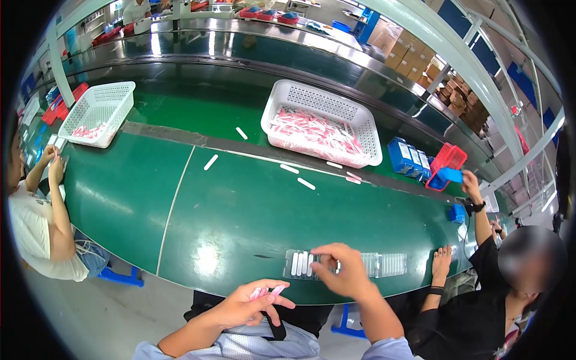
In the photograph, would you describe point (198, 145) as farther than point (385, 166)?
No

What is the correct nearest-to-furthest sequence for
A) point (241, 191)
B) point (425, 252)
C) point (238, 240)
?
point (238, 240), point (241, 191), point (425, 252)

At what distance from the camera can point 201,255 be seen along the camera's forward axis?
33.1 cm

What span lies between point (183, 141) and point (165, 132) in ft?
0.24

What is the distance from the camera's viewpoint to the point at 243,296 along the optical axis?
25.8cm

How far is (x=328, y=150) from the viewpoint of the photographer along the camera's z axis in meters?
0.51

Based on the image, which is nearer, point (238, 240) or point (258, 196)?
point (238, 240)

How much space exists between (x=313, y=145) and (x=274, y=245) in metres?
0.28

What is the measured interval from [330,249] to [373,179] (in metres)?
0.34

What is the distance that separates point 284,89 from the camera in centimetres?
58.7

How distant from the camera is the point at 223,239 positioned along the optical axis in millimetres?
364

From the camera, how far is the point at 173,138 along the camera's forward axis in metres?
0.44

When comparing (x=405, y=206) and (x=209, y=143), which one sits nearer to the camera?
(x=209, y=143)

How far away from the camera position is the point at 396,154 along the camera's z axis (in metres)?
0.61

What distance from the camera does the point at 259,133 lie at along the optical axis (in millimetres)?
530

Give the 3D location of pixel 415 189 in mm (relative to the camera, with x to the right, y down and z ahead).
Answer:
(489, 65, 598)

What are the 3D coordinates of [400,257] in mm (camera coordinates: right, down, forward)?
(326, 251, 433)

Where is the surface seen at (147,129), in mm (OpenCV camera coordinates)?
(-431, -132, 425)

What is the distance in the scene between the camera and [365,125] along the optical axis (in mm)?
613

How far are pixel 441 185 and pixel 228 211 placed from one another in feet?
2.77

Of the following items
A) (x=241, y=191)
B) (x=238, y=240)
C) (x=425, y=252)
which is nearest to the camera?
(x=238, y=240)

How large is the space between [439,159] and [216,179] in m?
0.81

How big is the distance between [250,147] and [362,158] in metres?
0.33
